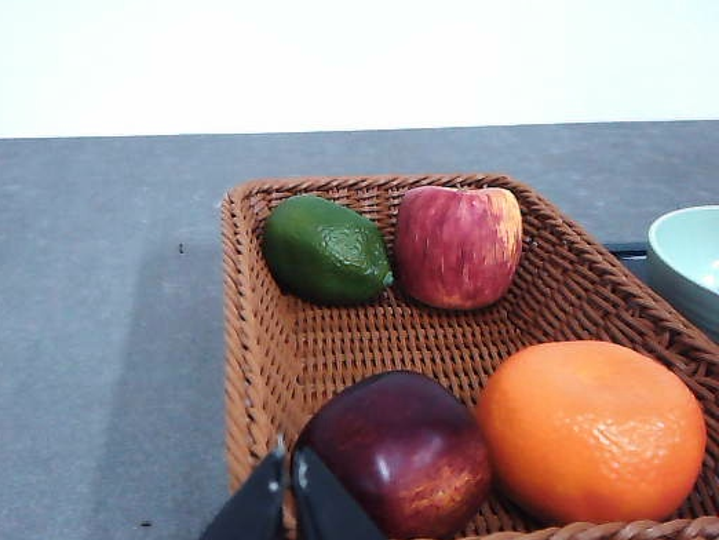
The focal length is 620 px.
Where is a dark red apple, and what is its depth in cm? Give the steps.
Location: (402, 449)
Edges: (346, 388), (471, 519)
Size in pixels = √((471 − 346)² + (519 − 388)²) = 181 px
Real size ≈ 5.9 cm
Depth = focal length × real size ÷ size in pixels = 620 × 5.9 ÷ 181 = 20.2 cm
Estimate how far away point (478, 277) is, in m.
0.335
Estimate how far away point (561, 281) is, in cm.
33.7
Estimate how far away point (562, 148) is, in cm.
66.9
